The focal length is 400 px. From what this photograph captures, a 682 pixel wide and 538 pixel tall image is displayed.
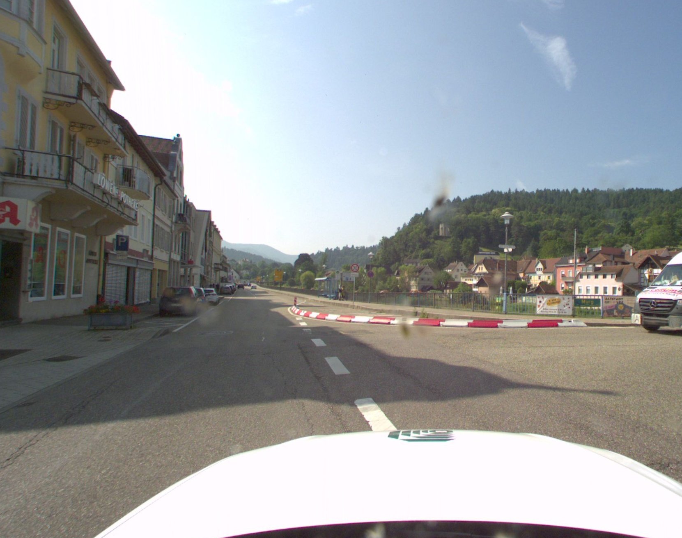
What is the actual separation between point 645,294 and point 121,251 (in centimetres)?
2142

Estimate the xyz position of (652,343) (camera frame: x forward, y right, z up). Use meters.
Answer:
(7.98, 7.19, -1.69)

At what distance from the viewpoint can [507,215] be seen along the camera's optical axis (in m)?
16.2

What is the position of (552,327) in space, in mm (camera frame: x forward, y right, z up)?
(11534, 6718, -1837)

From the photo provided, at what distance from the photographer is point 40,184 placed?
12867mm

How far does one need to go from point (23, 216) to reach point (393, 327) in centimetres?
1045

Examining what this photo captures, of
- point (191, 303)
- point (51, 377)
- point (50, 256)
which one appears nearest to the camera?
point (51, 377)

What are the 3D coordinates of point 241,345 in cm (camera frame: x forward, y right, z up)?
(1011, -225, -180)

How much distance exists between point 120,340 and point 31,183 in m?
5.16

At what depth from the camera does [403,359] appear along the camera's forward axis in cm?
741

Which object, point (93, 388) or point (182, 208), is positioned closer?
point (93, 388)

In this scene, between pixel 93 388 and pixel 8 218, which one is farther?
pixel 8 218

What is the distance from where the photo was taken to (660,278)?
10950 millimetres

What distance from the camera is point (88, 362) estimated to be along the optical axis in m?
8.62

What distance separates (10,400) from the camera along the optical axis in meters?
6.10

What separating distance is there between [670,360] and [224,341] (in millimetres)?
9929

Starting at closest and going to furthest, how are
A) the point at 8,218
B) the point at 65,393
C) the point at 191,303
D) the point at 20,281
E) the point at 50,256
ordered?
the point at 65,393
the point at 8,218
the point at 20,281
the point at 50,256
the point at 191,303

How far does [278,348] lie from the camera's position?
9.26 meters

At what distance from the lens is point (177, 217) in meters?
41.7

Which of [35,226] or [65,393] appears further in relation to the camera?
[35,226]

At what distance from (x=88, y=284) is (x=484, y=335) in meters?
17.1

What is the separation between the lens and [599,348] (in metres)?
7.66

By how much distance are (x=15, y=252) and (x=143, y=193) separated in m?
10.6
